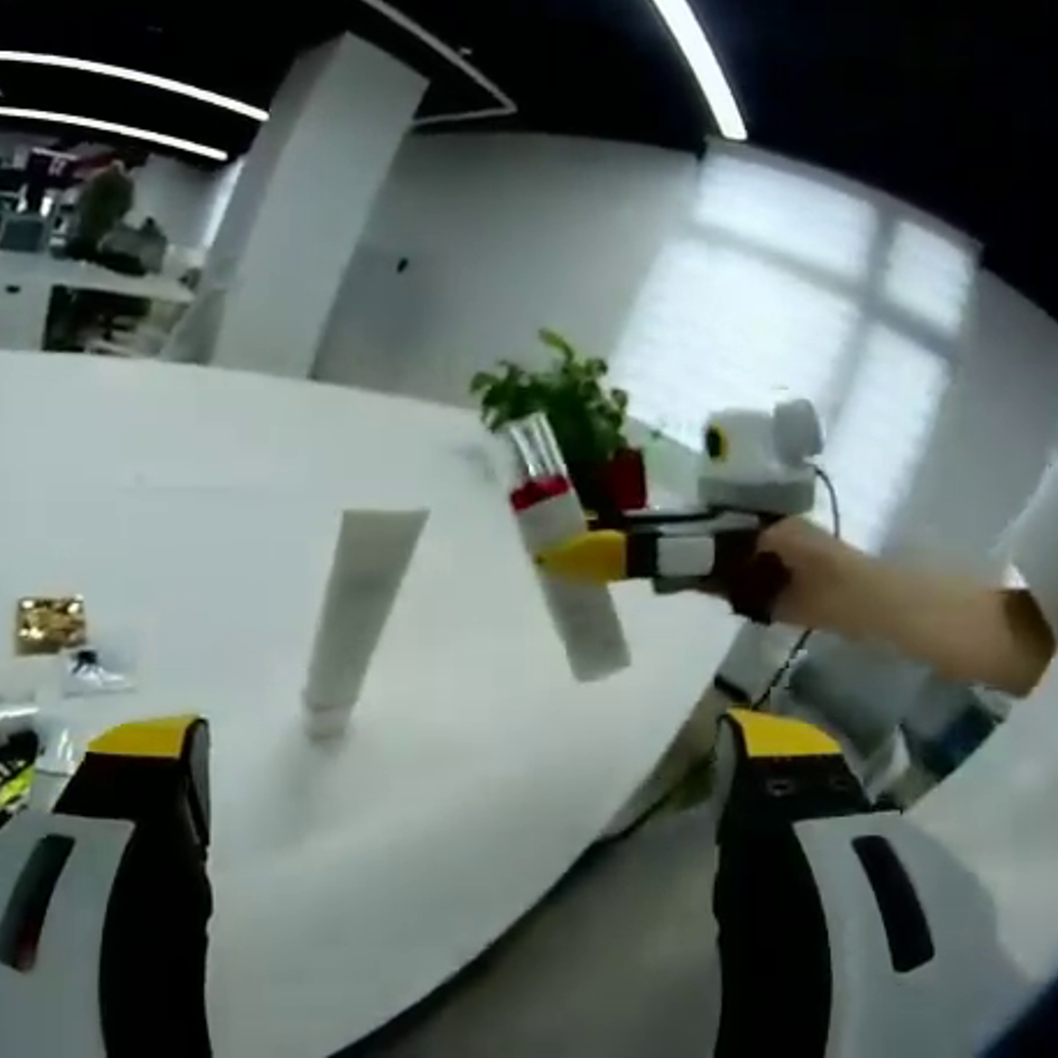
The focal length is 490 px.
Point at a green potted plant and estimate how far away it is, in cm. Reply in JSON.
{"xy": [571, 395], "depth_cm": 105.1}
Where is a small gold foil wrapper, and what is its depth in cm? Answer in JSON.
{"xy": [49, 622], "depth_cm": 28.0}
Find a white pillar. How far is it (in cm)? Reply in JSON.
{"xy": [323, 151], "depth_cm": 231.4}
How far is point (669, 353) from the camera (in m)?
2.357
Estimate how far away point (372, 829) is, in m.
0.270
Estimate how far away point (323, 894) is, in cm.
21.1
